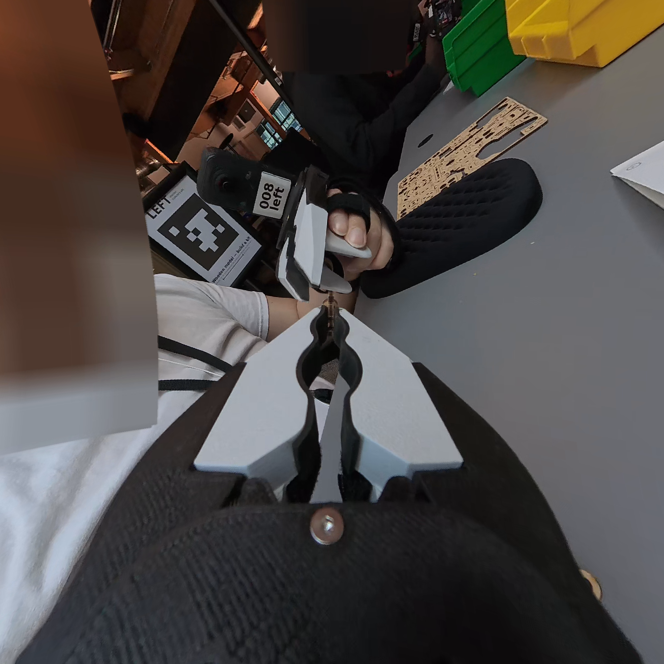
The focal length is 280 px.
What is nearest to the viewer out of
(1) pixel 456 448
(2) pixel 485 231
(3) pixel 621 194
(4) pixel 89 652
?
(4) pixel 89 652

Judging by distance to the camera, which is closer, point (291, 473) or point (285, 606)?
point (285, 606)

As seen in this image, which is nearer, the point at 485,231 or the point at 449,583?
the point at 449,583

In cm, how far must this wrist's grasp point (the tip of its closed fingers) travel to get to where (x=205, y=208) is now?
77.9

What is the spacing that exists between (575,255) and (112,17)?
483.6 cm

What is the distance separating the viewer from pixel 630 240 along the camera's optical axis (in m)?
0.157

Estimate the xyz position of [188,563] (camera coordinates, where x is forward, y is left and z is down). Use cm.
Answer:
(4.6, 2.3, 3.8)

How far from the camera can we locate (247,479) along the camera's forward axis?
2.44 inches

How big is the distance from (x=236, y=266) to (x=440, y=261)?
2.290 ft

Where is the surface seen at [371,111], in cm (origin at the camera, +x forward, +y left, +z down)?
(85.8, -12.2, -68.0)

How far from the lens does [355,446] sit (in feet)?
0.233

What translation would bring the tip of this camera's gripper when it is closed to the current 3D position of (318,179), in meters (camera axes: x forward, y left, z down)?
(0.052, 0.008, -0.099)

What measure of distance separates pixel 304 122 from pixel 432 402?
1033 mm

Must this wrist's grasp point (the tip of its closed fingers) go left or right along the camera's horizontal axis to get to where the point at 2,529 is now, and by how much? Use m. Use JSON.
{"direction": "left", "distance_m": 0.211}

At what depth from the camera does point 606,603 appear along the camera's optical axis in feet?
0.299

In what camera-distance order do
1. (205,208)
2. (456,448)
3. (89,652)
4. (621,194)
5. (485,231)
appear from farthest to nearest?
(205,208)
(485,231)
(621,194)
(456,448)
(89,652)

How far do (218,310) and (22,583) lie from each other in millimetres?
305

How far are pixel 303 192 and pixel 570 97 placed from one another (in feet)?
0.998

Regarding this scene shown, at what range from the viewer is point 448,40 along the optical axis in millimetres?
607

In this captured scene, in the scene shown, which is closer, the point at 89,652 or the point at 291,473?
the point at 89,652

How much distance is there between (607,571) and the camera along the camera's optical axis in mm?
95

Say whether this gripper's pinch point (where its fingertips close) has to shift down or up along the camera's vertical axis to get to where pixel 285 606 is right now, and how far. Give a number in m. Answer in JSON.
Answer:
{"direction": "down", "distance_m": 0.054}

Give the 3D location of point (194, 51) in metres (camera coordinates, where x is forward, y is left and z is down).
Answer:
(4.091, 2.019, -4.117)

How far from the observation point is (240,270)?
2.724ft

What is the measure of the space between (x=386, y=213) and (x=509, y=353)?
0.166m

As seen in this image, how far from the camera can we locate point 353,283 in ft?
1.132

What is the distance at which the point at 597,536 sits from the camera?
101 millimetres
